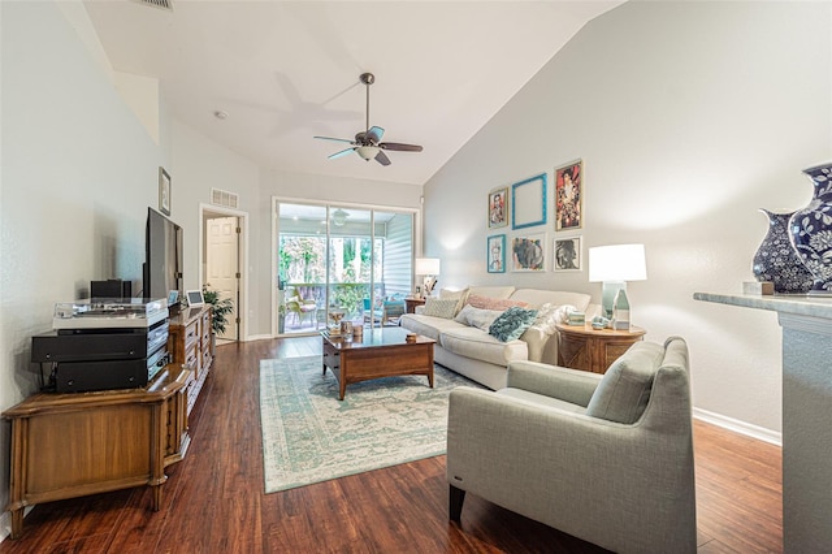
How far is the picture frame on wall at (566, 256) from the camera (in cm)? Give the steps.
Edges: (568, 237), (567, 271)
Physical size ≈ 37.0 cm
Size in pixels = √((568 - 567)² + (271 - 237)²) = 34 px
Focal length ≈ 350 px
Depth = focal length × physical size / size in pixels = 350 × 37.0 / 34 = 380.9 cm
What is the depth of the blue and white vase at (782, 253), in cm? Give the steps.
Edges: (782, 213), (782, 293)
Physical size ≈ 27.0 cm
Size in pixels = 293 - 213 = 80 px
Depth = focal length × physical size / size in pixels = 350 × 27.0 / 80 = 118.1 cm
